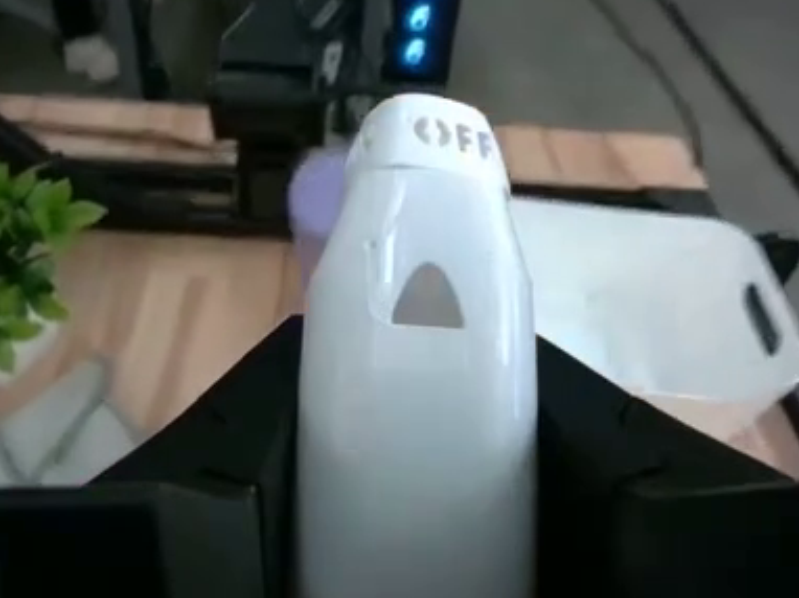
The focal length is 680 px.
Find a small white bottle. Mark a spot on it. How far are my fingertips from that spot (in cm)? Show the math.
Where the fingertips would meet: at (405, 348), depth: about 10.9 cm
Small white bottle: at (419, 377), depth: about 6.8 cm
Ahead = object depth - fingertip depth = 6.8 - 10.9 = -4.1 cm
Right of the fingertips: about -0.2 cm
Down from the fingertips: about -0.4 cm
Total distance = sqrt(ahead^2 + right^2 + down^2) = sqrt((-4.1)^2 + (-0.2)^2 + (-0.4)^2) = 4.1 cm
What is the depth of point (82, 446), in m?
0.395
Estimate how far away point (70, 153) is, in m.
0.598
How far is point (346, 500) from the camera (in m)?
0.066
